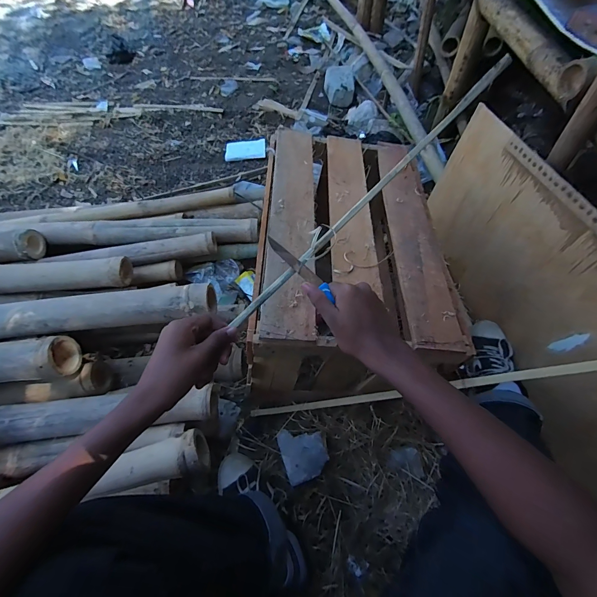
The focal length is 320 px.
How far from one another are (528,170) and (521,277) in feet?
0.765

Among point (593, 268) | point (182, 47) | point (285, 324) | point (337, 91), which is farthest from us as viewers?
point (182, 47)

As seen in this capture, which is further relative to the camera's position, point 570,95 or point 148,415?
point 570,95

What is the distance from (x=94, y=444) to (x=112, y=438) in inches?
0.59

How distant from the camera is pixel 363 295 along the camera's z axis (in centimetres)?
39.7

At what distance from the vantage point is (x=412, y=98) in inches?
55.60

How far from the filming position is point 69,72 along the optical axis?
6.328 ft

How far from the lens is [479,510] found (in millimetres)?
308

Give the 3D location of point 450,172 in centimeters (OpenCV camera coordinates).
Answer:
(45.6, -38.0, 96.0)

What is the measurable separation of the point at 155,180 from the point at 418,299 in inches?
48.41

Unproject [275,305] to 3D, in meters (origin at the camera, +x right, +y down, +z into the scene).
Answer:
(-0.037, 0.011, 0.504)

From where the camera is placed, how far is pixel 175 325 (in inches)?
13.96

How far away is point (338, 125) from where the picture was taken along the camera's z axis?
148.3 cm

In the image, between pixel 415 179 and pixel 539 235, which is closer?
pixel 539 235

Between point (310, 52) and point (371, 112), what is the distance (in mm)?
855

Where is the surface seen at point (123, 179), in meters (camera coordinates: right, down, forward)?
(-0.738, -0.503, 1.348)

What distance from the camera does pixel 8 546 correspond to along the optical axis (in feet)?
0.869

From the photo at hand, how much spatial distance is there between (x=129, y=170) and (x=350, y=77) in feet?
3.665

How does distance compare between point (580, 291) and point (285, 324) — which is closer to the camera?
point (285, 324)

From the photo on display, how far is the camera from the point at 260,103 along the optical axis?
5.211 ft

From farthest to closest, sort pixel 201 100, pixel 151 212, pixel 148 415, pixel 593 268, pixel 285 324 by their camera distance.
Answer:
pixel 201 100 > pixel 151 212 > pixel 593 268 > pixel 285 324 > pixel 148 415

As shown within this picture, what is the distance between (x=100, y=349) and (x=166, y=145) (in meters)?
1.026

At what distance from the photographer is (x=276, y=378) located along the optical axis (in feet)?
2.242
